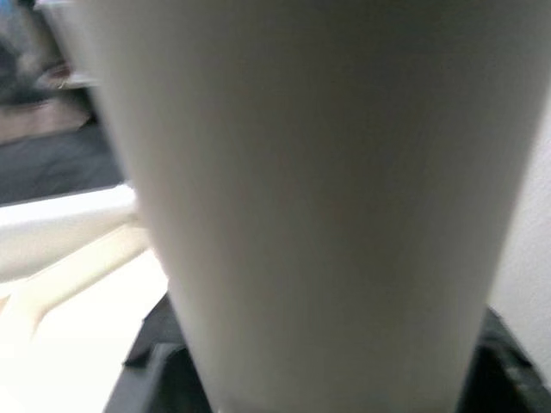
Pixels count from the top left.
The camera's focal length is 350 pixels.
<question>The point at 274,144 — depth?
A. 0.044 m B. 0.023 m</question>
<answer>A. 0.044 m</answer>
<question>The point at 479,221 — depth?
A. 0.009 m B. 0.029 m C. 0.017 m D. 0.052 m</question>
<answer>D. 0.052 m</answer>
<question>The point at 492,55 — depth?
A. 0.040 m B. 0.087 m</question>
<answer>A. 0.040 m</answer>
